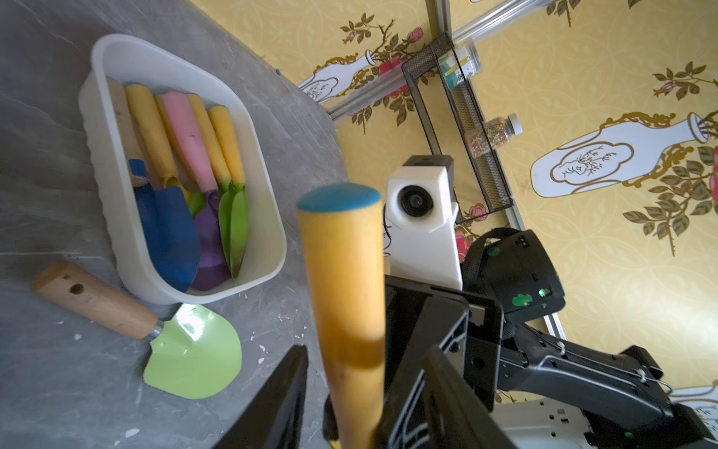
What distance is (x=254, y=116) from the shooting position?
463mm

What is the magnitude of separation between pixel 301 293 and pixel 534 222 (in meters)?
0.604

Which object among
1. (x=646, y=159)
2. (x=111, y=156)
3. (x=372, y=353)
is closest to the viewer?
(x=372, y=353)

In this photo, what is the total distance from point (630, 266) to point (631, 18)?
0.542 m

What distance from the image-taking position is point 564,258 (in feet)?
2.041

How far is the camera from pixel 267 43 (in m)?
0.556

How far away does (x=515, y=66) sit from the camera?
66.7cm

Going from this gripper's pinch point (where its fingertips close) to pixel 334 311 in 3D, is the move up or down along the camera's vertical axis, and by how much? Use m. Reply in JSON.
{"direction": "up", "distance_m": 0.025}

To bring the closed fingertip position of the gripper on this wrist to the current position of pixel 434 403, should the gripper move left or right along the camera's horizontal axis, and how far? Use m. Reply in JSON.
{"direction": "right", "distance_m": 0.024}

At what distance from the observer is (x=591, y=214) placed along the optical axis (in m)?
0.604

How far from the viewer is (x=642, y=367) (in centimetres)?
26.2

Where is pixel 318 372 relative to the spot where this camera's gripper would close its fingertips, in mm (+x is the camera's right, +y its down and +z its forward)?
(-67, 184, 311)

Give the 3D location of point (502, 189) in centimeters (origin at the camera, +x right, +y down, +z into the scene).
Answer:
(36.2, -6.7, 63.6)

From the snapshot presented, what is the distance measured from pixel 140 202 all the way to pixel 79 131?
0.082 m

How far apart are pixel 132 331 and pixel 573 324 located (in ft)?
2.736

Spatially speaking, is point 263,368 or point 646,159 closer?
point 263,368

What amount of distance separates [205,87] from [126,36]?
86 millimetres

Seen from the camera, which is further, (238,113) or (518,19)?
(518,19)

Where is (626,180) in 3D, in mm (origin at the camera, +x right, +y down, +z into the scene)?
(620, -80, 581)

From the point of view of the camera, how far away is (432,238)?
0.508 feet

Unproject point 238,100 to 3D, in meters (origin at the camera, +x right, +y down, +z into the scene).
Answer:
(-0.164, -0.148, 0.337)

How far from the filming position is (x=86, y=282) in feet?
0.583

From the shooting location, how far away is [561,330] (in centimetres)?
61.9

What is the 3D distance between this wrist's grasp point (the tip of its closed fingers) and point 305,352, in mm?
21

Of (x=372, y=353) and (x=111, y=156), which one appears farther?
(x=111, y=156)

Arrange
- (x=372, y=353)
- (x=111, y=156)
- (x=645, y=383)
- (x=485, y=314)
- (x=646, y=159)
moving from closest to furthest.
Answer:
1. (x=372, y=353)
2. (x=485, y=314)
3. (x=111, y=156)
4. (x=645, y=383)
5. (x=646, y=159)

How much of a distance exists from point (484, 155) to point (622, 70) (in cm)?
36.1
